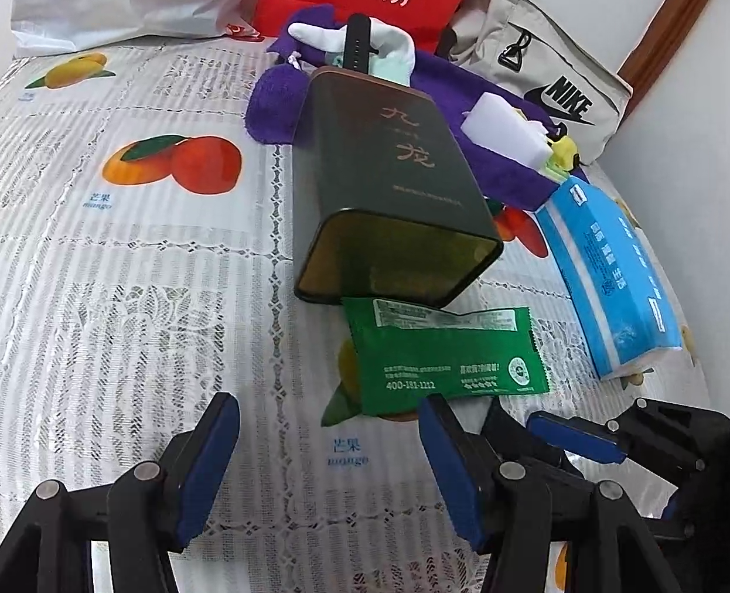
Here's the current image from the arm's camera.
Q: What's the distance between the blue tissue pack at (x=611, y=276) and the spot at pixel (x=352, y=584), in cm?
A: About 24.8cm
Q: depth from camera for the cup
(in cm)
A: Not in the image
Q: From this vantage point, how far off is the spot at pixel (x=67, y=268), in cm?
A: About 12.2cm
Q: Distance between the spot at pixel (x=184, y=518) and the green wipes packet at (x=444, y=350) please
(in cm)
A: About 13.9cm
Q: Does the gap between the lens and the spot at pixel (x=565, y=276) exceed 40cm? Yes or no?
A: No
Q: What's the depth to the dark green tin, in cm?
A: About 12.6cm
Q: Depth check: is the spot at pixel (x=543, y=100) in front of the purple towel at (x=488, y=159) from the camera's point of view? Yes or no?
A: No
